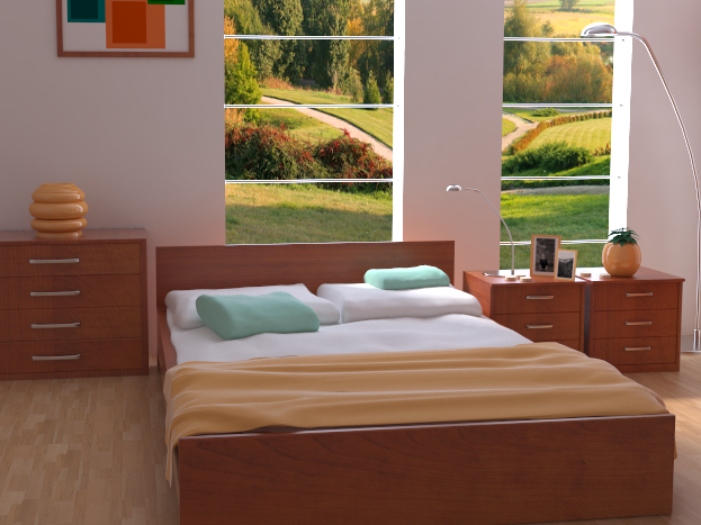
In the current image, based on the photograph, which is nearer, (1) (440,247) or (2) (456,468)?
(2) (456,468)

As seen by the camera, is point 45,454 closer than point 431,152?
Yes

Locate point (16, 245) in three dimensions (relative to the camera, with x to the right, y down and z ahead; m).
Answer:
(-1.45, -0.07, 4.25)

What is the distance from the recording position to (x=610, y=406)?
3.00 meters

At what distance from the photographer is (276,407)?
9.38ft

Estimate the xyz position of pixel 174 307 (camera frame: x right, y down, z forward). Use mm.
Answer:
(-752, 193, 4246)

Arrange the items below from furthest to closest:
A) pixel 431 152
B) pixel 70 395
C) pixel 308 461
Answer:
pixel 431 152, pixel 70 395, pixel 308 461

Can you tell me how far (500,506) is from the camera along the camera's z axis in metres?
2.90

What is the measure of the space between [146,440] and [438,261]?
1.83 m

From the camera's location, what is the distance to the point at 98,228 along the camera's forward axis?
471cm

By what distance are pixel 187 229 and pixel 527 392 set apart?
226 centimetres

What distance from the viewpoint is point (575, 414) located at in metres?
2.95

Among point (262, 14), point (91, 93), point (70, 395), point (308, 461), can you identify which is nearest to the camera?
point (308, 461)

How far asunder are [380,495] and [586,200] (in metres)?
4.70

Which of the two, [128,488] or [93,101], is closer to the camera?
[128,488]

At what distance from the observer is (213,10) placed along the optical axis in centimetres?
468

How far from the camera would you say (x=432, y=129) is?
16.4 ft

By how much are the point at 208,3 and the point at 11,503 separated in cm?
262

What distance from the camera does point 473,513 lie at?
289 cm

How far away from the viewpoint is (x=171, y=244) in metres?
4.80

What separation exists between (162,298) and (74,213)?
569 mm

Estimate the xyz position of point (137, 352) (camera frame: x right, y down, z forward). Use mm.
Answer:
(-952, 404, 4432)

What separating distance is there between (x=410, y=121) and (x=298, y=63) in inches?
84.3
